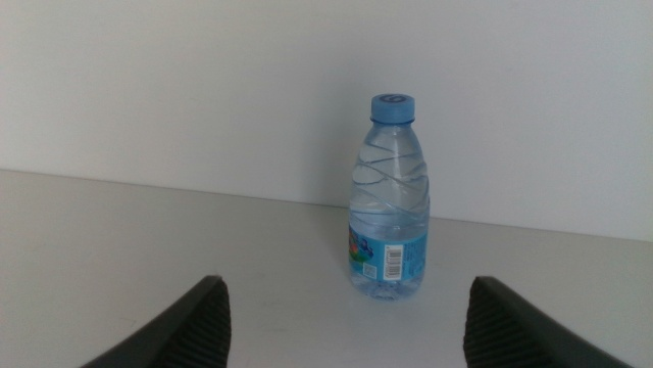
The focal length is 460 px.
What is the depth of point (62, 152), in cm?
59.1
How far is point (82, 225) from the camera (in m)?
0.508
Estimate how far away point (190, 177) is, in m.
0.564
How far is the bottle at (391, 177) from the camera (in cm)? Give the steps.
Physical size ≈ 16.6 cm
Edge pixels: (383, 297), (397, 94)
Size in pixels = √((397 − 383)² + (297 − 94)²) = 203 px
Distance from the camera = focal length × physical size / size in pixels = 460 × 16.6 / 203 = 37.6 cm
